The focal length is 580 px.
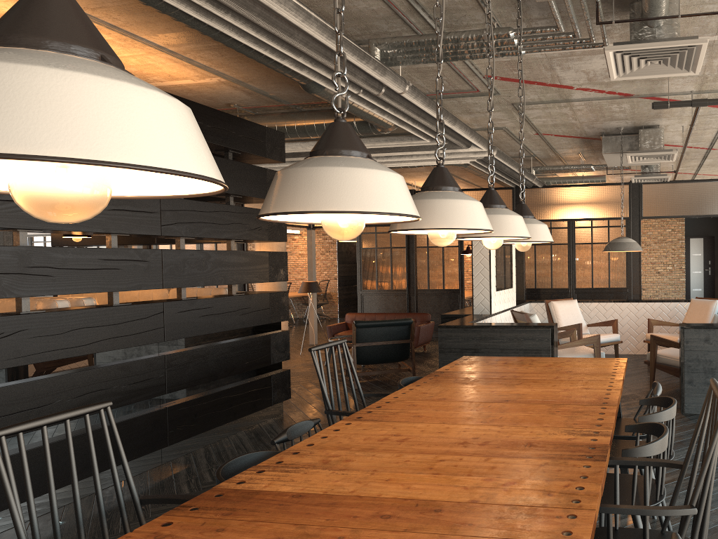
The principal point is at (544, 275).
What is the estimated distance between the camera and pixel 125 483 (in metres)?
3.94

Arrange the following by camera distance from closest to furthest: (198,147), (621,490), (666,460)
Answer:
(198,147) → (666,460) → (621,490)

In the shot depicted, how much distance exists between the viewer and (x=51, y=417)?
168cm

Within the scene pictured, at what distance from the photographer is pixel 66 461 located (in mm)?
3537

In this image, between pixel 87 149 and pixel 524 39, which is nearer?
pixel 87 149

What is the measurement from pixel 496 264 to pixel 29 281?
4.51 m

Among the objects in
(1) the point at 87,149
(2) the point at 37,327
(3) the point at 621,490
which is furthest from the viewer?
(2) the point at 37,327

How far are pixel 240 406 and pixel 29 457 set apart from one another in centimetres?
175

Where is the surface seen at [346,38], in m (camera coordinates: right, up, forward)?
(-1.16, 1.39, 3.41)

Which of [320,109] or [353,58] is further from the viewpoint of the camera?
[320,109]

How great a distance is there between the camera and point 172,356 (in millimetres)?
4332

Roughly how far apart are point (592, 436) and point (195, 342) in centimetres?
382

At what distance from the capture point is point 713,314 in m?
7.82

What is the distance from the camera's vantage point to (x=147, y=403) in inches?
165

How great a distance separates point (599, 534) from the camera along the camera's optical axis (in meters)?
2.10

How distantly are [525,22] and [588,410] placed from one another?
2770 mm

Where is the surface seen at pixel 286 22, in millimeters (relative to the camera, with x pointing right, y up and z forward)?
(-1393, 1364, 3144)

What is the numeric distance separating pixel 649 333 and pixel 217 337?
17.0ft

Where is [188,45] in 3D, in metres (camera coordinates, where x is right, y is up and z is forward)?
(-2.66, 1.71, 4.35)

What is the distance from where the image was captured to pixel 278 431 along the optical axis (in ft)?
16.7

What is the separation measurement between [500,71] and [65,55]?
467cm

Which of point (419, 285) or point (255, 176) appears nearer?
point (255, 176)

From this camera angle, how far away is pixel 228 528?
1475 mm
